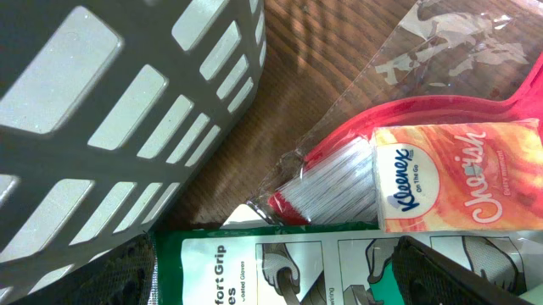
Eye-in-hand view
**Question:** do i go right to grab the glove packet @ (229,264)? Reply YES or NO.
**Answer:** NO

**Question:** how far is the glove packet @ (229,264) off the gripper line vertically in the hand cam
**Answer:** You need 6.2 cm down.

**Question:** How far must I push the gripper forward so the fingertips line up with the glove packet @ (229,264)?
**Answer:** I'd say 4.9 cm.

